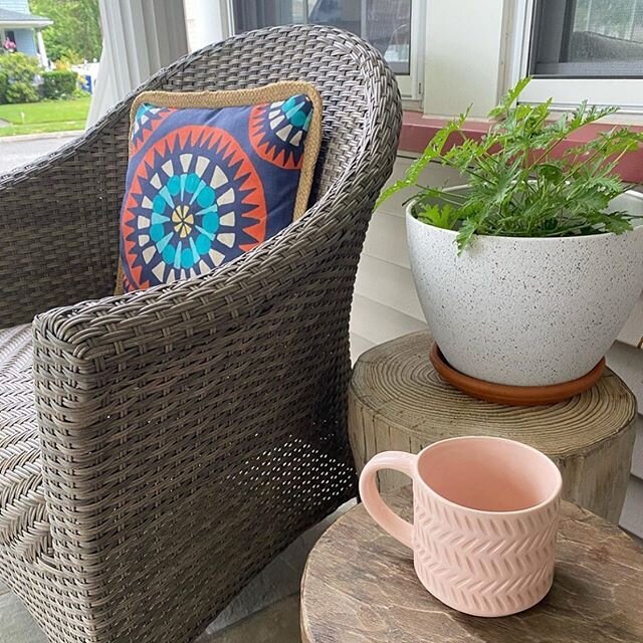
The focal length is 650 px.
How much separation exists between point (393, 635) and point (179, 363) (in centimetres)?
37

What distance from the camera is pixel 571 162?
3.20 ft

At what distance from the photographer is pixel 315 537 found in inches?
52.4

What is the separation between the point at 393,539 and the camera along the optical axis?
659 millimetres

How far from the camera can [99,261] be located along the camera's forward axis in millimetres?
1371

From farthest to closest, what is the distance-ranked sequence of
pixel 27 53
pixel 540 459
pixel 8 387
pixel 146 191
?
pixel 27 53, pixel 146 191, pixel 8 387, pixel 540 459

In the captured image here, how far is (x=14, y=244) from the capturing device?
49.7 inches

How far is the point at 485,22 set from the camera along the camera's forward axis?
3.80ft

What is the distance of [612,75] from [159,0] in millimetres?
1280

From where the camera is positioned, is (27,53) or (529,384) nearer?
(529,384)

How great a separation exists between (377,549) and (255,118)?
75cm

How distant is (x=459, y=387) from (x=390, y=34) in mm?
908

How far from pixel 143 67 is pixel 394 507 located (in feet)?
5.15

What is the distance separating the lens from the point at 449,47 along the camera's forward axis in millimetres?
1239

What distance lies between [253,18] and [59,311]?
1.45 metres

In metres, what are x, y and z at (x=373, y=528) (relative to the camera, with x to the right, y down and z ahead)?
(0.05, 0.22, 0.67)

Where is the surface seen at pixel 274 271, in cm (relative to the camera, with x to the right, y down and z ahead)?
(-6, -6, 80)

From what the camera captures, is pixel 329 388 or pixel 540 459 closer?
pixel 540 459

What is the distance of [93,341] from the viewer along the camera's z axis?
64cm

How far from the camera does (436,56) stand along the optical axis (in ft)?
4.18

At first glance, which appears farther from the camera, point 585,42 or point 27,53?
point 27,53

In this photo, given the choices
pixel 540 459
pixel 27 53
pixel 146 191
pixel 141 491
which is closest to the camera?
pixel 540 459

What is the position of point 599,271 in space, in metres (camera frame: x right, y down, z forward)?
(0.32, -0.06, 0.76)
